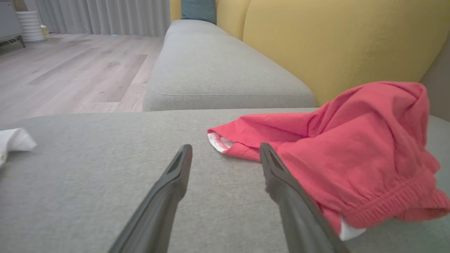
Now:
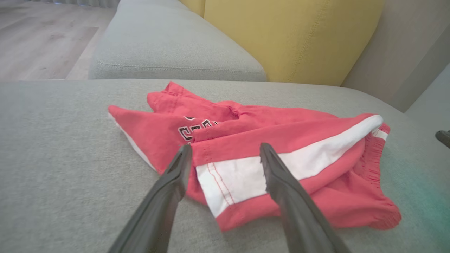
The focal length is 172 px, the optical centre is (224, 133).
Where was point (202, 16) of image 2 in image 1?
[241, 39]
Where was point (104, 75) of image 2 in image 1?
[159, 103]
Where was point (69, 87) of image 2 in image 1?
[135, 123]
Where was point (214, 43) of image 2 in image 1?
[259, 67]
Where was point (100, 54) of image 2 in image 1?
[156, 84]
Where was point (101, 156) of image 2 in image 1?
hidden
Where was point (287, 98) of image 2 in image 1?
hidden
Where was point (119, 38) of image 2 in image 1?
[171, 68]
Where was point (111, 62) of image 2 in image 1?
[166, 92]
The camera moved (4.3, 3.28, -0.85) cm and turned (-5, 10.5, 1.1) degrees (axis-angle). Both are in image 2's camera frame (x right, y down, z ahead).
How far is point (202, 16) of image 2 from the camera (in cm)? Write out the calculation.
In image 1: (241, 39)
Lens distortion: small
With the camera's turn undone = (241, 39) rotated by (5, -10.5, -1.1) degrees = (207, 18)
Parallax in x = 207 − 202 = 5 px, too small to triangulate
Estimated depth ≈ 133.8 cm
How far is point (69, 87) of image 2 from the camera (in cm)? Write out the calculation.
In image 1: (135, 123)
Lens distortion: too large to triangulate
Estimated depth ≈ 25.0 cm
